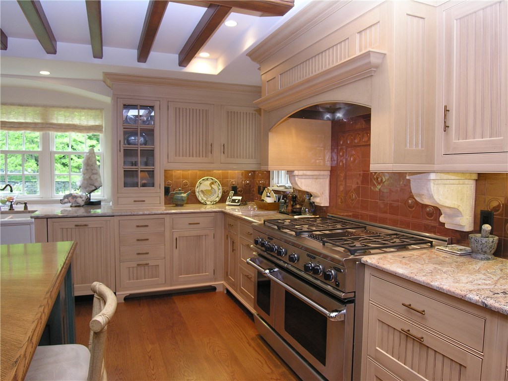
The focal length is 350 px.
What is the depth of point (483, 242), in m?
1.70
